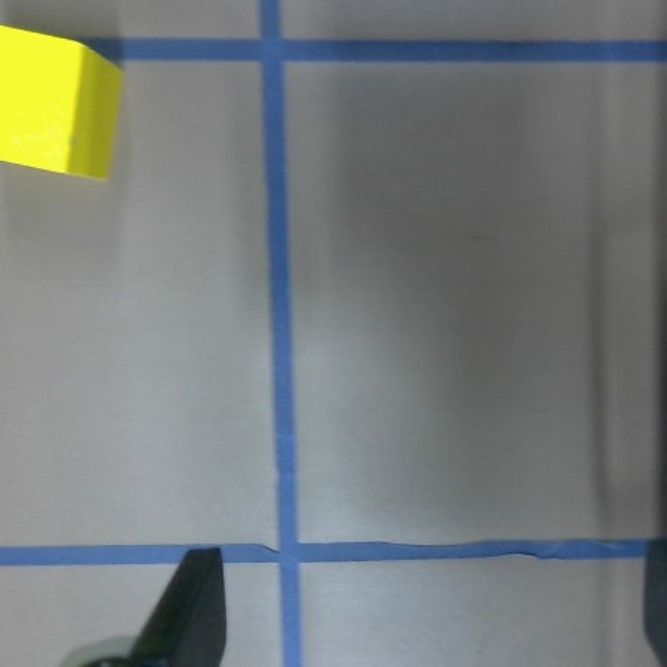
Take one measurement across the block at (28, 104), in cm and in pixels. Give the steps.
Actual size ≈ 5.1 cm
Endpoints: (17, 162), (43, 34)
Apparent size = √((43 − 17)² + (162 − 34)²) = 131 px
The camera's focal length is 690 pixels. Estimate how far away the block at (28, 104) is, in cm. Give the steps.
Depth = focal length × actual size ÷ apparent size = 690 × 5.1 ÷ 131 = 26.9 cm
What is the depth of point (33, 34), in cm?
26.7
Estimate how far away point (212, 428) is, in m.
0.336
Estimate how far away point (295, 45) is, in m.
0.318
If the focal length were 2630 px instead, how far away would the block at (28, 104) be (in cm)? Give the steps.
Depth = focal length × actual size ÷ apparent size = 2630 × 5.1 ÷ 131 = 102.4 cm
